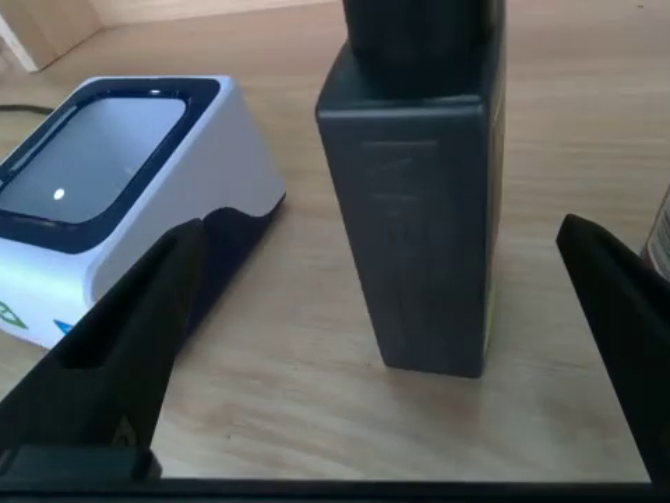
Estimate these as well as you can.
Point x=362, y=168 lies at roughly 9.6 cm from the camera.
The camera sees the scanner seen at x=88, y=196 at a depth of 17.2 cm.
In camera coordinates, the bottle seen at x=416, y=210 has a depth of 10.1 cm.
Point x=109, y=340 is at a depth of 8.7 cm.
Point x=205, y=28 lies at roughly 46.0 cm from the camera.
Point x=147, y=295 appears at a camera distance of 9.5 cm.
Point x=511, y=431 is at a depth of 14.0 cm.
